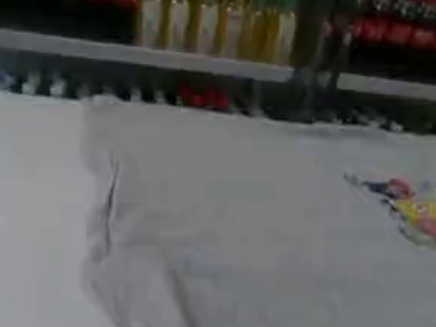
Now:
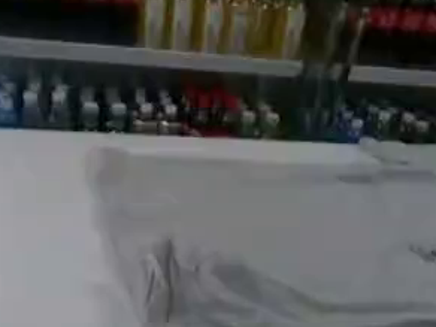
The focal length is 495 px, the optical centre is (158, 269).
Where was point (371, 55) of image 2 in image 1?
[360, 66]
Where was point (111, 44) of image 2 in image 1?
[108, 41]
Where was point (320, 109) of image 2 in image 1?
[310, 115]
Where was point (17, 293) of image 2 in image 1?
out of view
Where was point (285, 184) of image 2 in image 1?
[252, 150]
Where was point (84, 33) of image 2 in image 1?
[83, 30]
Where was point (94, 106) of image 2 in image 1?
hidden
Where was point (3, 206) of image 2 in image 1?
out of view
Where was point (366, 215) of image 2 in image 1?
[325, 178]
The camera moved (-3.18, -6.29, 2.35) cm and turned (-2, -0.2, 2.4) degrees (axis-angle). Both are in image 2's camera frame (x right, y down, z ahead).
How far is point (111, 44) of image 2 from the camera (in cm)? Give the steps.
Match in image 1: (108, 41)
Lens distortion: small
Corrected for the turn = (108, 41) rotated by (2, 0.2, -2.4) degrees = (99, 22)
Parallax in y = 22 - 44 = -22 px
Pixels from centre = 22 - 269 = -247 px
Depth = (focal length * move down - pixels from centre * move ahead) / parallax = (495 * (-6.29) - (-247) * 2.35) / (-22) = (-3113.55 - (-580.45)) / (-22) = -2533.1 / (-22) = 115.1 cm
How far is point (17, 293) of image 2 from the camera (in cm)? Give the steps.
Match in image 1: out of view, so can't triangulate
Depth ~ 31.4 cm
